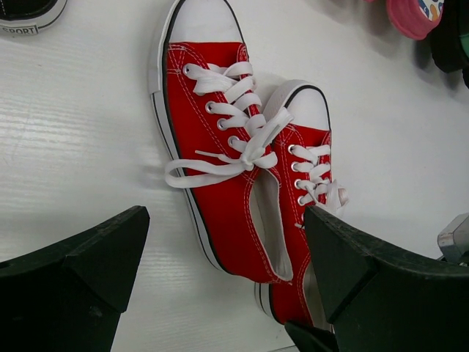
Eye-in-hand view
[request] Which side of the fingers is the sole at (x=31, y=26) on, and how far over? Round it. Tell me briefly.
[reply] 13 cm to the left.
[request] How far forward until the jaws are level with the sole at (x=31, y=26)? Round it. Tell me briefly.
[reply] 12 cm or so.
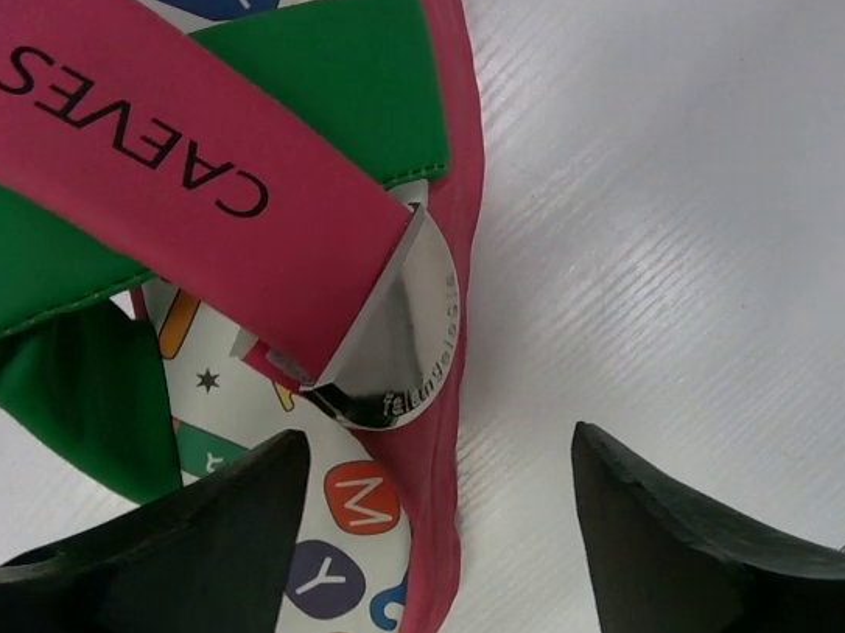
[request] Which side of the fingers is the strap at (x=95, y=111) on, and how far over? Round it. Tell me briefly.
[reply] 6 cm to the left.
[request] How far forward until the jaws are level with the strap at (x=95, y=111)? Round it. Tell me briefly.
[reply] 2 cm or so.
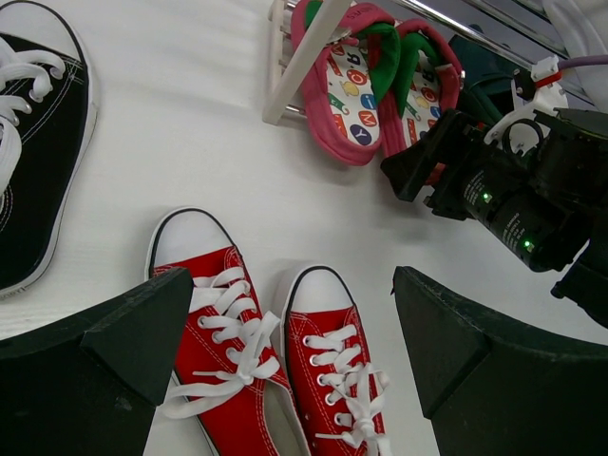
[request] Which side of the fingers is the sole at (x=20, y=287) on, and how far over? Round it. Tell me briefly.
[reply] 20 cm to the left.
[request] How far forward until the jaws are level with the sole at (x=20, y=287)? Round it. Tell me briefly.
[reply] 5 cm or so.
